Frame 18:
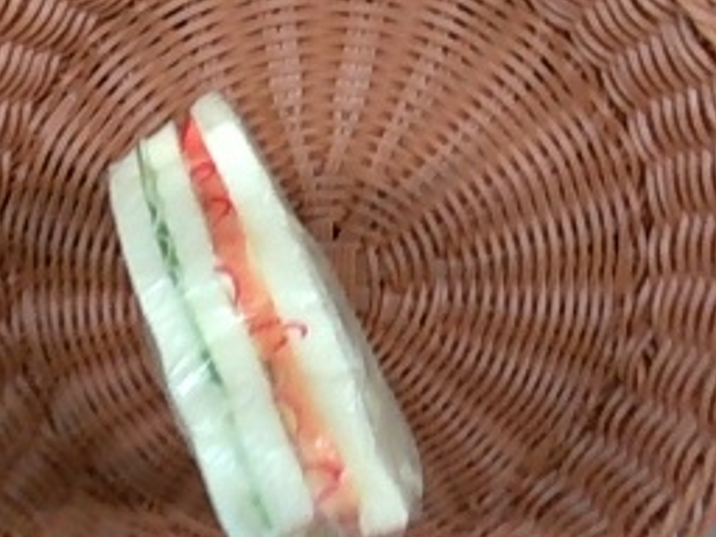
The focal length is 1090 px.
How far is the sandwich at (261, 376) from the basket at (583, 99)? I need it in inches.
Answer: 5.8
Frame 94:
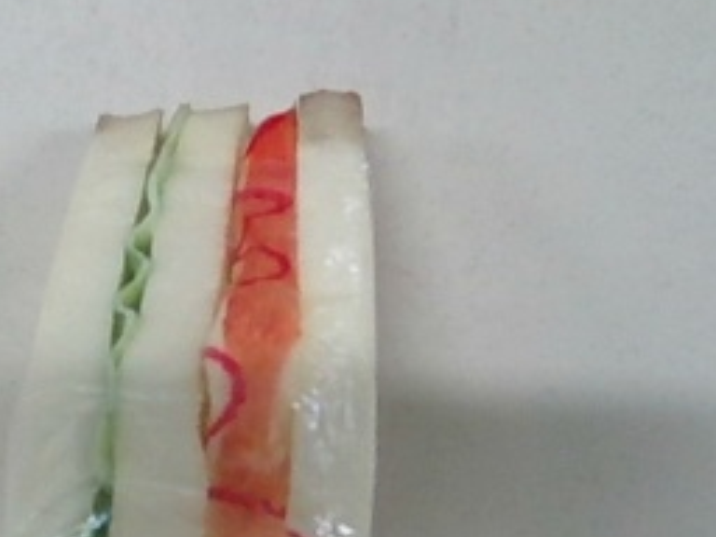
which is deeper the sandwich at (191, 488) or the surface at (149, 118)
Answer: surface at (149, 118)
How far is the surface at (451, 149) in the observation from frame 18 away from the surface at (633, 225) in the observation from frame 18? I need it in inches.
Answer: 2.6
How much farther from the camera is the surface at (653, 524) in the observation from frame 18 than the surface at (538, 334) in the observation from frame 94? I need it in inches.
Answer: 5.8
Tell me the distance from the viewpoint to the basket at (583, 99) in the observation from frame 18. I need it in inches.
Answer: 14.5
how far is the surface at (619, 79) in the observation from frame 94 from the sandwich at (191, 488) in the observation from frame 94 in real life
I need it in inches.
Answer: 5.0
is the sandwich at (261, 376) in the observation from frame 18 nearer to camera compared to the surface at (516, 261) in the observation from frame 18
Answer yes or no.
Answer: yes
